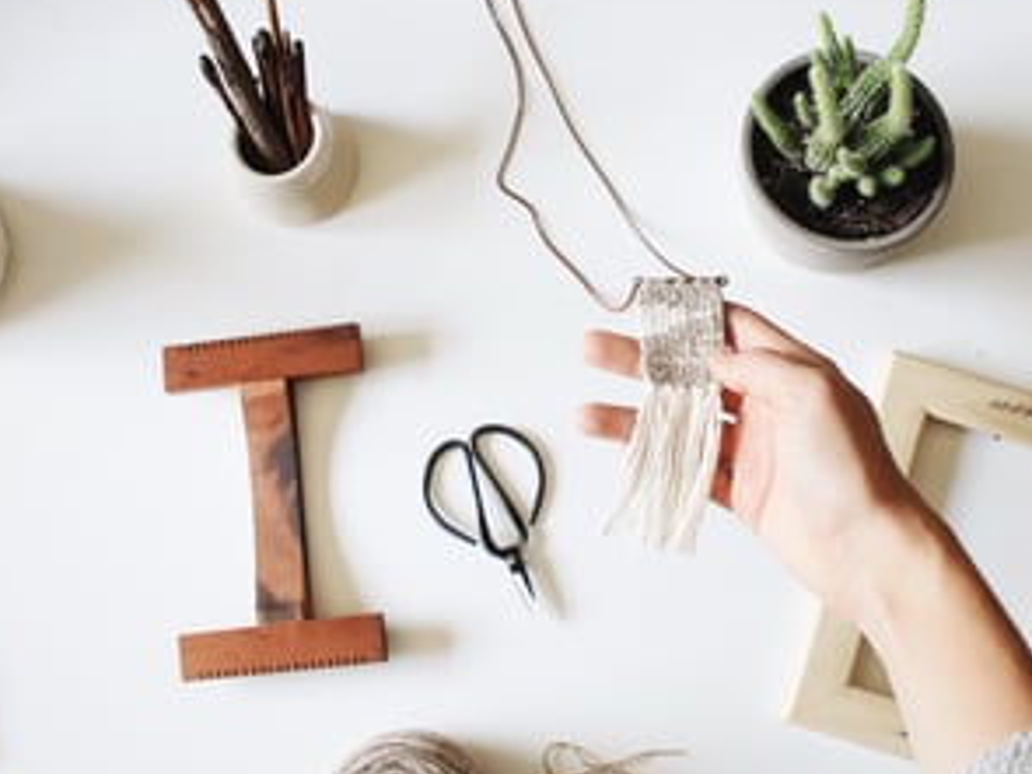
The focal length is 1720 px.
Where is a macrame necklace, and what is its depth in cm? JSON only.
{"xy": [659, 309], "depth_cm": 98.8}
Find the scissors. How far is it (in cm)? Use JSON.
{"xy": [488, 499], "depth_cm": 103.0}
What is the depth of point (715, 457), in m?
0.979
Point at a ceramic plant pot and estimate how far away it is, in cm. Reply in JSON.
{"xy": [848, 211], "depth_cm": 100.4}
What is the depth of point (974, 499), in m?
1.031
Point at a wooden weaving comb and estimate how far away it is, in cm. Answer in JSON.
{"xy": [274, 506], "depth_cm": 102.7}
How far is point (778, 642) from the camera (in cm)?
102.6
